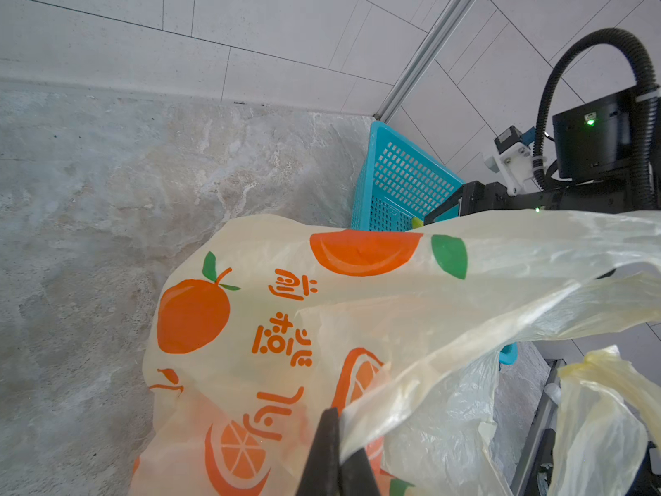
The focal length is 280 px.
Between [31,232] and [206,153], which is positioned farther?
[206,153]

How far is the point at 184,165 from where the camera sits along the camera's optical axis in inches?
15.06

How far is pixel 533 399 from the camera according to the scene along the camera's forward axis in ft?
1.64

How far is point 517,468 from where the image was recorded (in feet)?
1.31

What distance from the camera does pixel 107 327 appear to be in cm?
25.2

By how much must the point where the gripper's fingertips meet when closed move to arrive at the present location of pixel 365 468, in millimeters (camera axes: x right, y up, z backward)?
(9, 4, 25)

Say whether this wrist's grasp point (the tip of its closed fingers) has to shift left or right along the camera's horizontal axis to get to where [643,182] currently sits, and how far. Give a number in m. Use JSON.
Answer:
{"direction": "right", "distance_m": 0.213}

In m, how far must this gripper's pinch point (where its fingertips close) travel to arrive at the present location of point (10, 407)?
0.27

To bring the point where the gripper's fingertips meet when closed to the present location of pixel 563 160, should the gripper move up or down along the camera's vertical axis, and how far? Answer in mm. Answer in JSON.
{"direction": "up", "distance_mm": 120}

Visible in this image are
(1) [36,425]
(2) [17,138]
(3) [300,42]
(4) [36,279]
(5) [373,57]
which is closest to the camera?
(1) [36,425]

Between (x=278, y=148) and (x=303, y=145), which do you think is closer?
(x=278, y=148)

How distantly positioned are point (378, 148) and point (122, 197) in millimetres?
420

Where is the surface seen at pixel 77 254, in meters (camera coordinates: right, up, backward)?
(-0.245, -0.006, -0.270)

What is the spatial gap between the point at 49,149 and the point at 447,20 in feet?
2.46

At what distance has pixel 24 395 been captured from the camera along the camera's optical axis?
0.21m

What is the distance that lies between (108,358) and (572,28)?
839 millimetres

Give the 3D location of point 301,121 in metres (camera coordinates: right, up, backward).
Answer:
(-0.060, 0.242, -0.583)

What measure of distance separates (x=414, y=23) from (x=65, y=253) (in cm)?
71.5

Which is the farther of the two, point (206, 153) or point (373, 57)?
point (373, 57)

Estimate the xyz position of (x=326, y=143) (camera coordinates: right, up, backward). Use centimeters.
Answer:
(-0.8, 20.1, -58.5)

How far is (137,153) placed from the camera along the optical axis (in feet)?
1.17

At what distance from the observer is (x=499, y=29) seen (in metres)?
0.59

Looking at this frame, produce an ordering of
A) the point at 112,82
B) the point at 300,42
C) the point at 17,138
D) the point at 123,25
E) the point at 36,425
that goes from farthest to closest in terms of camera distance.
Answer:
the point at 300,42 → the point at 112,82 → the point at 123,25 → the point at 17,138 → the point at 36,425

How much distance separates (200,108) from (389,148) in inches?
13.31

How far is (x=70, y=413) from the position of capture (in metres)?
0.21

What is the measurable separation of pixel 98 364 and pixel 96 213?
0.493 ft

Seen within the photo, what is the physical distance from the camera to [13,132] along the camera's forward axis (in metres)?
0.30
